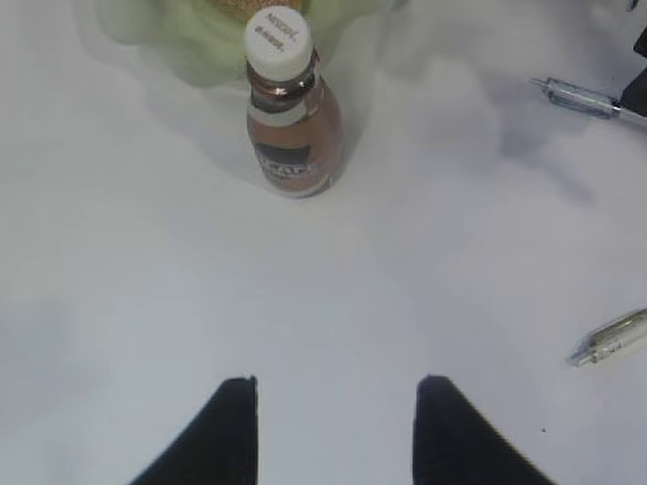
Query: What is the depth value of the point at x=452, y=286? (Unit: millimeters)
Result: 443 mm, roughly.
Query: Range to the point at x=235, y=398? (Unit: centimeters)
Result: It's 10.9 cm away.
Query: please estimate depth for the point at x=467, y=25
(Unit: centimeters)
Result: It's roughly 49.2 cm from the lens.
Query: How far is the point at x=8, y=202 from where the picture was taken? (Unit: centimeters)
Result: I'd say 47.6 cm.
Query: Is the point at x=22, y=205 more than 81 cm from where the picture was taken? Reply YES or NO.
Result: NO
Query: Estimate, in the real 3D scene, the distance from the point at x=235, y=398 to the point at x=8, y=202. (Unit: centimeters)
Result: I'd say 42.6 cm.
